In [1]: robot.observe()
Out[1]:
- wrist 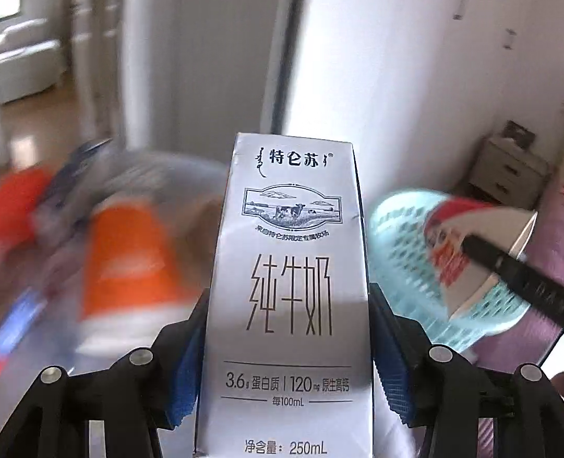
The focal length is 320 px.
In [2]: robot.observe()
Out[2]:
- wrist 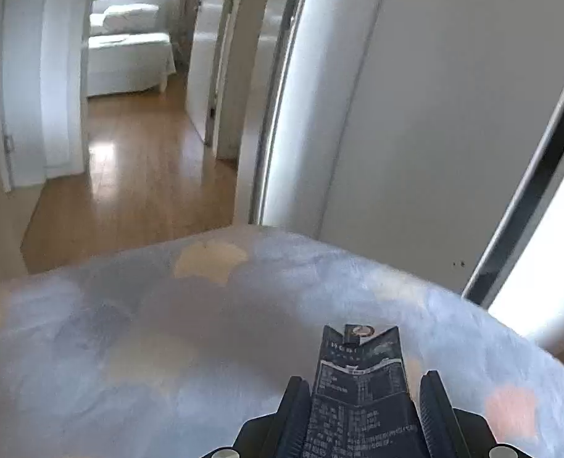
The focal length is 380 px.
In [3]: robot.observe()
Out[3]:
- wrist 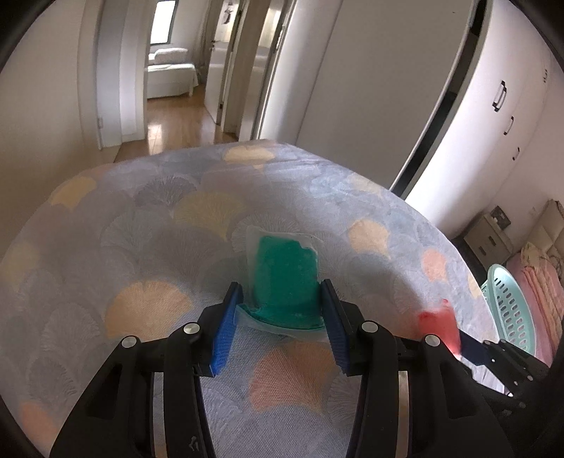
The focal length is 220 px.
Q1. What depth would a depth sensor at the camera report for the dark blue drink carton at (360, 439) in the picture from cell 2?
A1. 8.9 cm

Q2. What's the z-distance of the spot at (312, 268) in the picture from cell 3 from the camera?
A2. 11.6 cm

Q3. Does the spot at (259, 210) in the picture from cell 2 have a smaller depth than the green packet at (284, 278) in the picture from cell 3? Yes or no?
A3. No

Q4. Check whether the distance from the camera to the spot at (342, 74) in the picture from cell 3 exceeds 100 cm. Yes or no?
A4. No

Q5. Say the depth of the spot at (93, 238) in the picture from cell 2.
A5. 155.0 cm

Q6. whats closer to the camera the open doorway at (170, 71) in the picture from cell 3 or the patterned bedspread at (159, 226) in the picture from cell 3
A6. The patterned bedspread

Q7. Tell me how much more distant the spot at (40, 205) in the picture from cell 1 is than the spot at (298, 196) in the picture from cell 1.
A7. 11.8 cm

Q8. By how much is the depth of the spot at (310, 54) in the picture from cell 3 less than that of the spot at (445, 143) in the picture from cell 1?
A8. 80.1 cm

